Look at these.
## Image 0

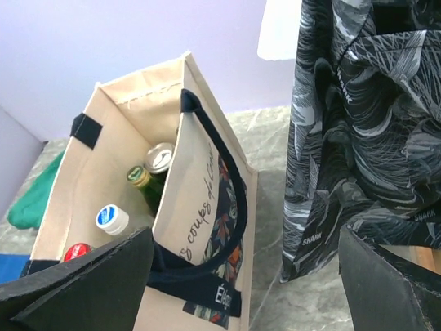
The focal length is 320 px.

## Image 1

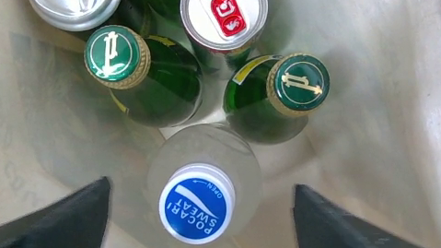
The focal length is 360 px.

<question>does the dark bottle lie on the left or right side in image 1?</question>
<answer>left</answer>
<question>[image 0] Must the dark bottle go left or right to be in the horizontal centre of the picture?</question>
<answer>right</answer>
